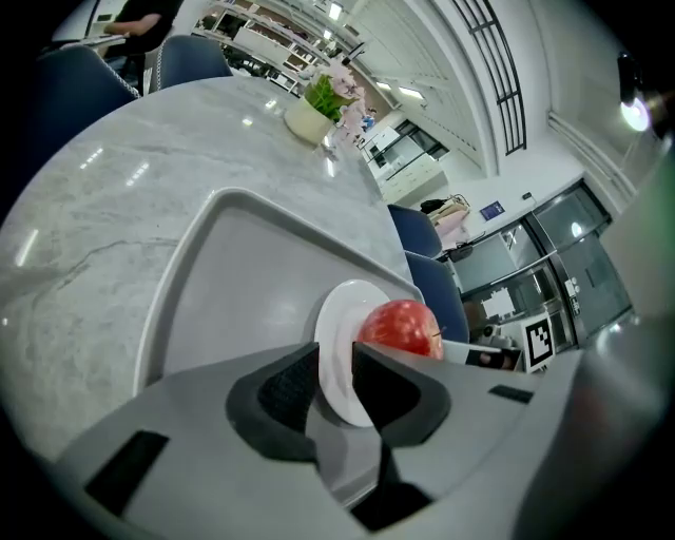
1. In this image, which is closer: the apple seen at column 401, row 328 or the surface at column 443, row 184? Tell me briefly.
That would be the apple seen at column 401, row 328.
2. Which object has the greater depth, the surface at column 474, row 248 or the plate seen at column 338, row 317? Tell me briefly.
That's the surface at column 474, row 248.
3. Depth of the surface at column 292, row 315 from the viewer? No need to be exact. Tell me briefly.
Depth: 134 millimeters.
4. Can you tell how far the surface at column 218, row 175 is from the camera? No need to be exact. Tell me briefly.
138 millimeters or so.
